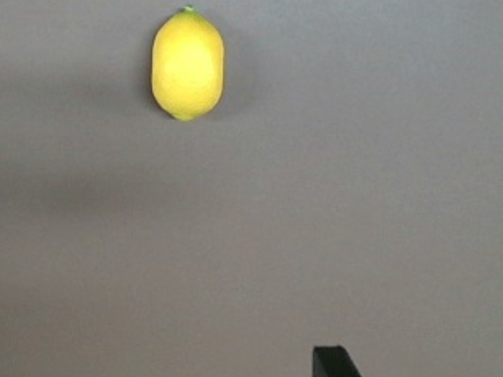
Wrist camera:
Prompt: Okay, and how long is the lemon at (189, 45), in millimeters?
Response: 89 mm

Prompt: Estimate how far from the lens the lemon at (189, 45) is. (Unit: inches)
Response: 19 in

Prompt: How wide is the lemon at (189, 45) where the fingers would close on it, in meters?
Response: 0.06 m

